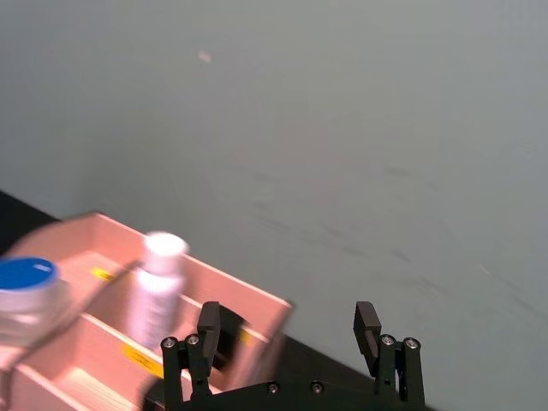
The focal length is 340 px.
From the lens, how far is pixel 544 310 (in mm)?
398

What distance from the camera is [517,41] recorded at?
356 mm

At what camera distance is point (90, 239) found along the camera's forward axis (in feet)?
1.42

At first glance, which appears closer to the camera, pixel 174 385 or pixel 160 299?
pixel 174 385

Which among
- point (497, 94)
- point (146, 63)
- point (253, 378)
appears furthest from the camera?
point (146, 63)

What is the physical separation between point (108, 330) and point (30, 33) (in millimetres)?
589

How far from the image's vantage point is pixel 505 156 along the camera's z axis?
15.00 inches

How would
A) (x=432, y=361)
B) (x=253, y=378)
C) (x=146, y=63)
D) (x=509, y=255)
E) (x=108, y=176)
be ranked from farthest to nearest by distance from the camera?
(x=108, y=176)
(x=146, y=63)
(x=432, y=361)
(x=509, y=255)
(x=253, y=378)

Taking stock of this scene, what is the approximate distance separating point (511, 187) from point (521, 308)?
0.492ft

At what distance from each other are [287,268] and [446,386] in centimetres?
27.0

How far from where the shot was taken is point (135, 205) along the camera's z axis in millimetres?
590

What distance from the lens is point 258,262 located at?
0.52m

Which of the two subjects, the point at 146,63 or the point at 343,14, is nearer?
the point at 343,14

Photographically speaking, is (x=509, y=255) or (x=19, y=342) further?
(x=509, y=255)

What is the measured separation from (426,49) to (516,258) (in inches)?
10.56

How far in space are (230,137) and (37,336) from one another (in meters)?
0.33

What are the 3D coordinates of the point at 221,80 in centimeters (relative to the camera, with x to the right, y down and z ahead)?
(-7.2, -18.1, 48.4)

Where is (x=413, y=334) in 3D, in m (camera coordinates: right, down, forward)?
(0.194, 0.177, 0.459)

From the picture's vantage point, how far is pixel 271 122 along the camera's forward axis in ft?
1.54

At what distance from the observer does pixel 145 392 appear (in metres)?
0.23

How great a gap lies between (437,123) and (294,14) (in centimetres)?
22.6

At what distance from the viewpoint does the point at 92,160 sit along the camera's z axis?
60.6cm

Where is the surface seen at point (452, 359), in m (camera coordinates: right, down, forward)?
(0.242, 0.206, 0.447)
